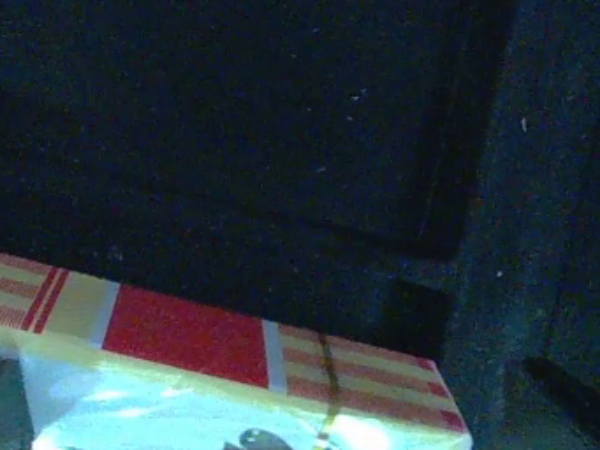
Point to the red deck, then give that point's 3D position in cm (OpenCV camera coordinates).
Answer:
(190, 347), at (-1.5, 1.7, 9.8)

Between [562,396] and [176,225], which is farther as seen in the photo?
[176,225]

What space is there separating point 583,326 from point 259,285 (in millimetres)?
64

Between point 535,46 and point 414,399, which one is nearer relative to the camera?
point 414,399

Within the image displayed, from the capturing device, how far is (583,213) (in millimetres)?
143

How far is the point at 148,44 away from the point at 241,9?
1.9cm

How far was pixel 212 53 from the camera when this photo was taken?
4.94 inches

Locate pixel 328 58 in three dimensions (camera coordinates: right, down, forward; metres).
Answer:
(0.005, -0.032, 0.129)

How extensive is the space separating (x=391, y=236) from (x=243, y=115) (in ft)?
0.121

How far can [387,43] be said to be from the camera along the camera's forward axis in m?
0.131

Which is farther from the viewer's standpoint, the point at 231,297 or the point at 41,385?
the point at 231,297

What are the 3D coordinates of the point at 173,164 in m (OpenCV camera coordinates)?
(-0.024, -0.011, 0.126)

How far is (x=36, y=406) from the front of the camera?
0.307 ft

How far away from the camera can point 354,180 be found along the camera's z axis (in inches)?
5.24

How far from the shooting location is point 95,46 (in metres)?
0.122

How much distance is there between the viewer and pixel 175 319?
103mm

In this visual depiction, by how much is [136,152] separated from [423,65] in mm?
57

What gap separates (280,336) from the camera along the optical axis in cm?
10.8
